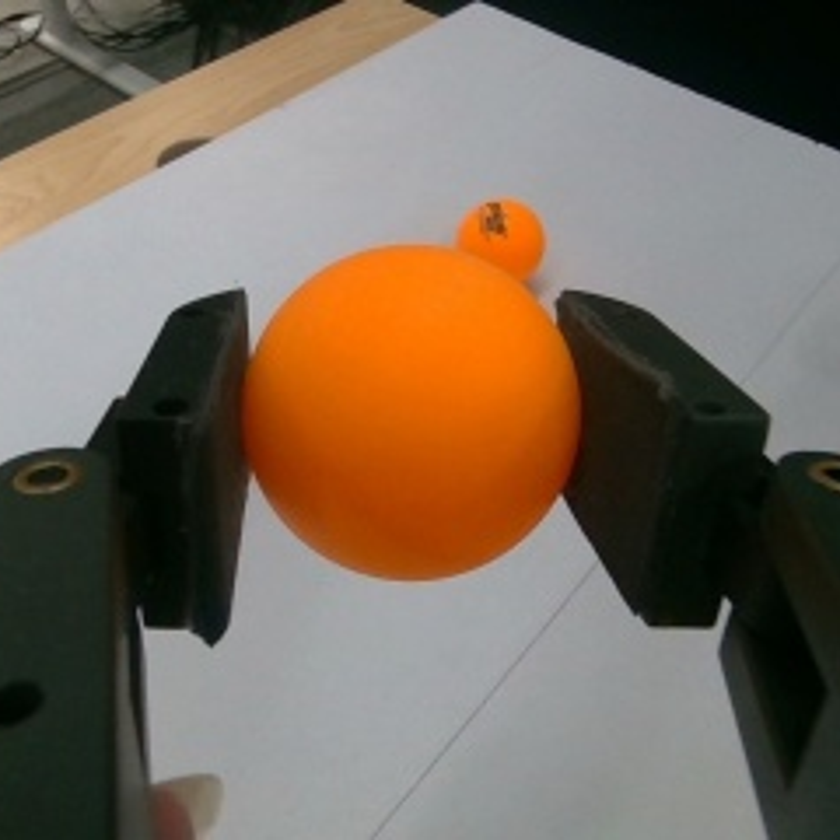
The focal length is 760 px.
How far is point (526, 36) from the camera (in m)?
0.520
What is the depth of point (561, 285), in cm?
36.3
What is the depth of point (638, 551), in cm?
8.7
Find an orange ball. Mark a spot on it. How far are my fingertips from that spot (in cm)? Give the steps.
Where the fingertips would meet: pixel (386, 387), depth ≈ 10.8 cm
Orange ball: pixel (498, 236), depth ≈ 33.0 cm
Ahead = object depth - fingertip depth = 33.0 - 10.8 = 22.2 cm
Right of the fingertips ≈ 5.9 cm
Down from the fingertips ≈ -7.5 cm
Straight-line distance = √(ahead² + right² + down²) = √(22.2² + 5.9² + (-7.5)²) = 24.2 cm
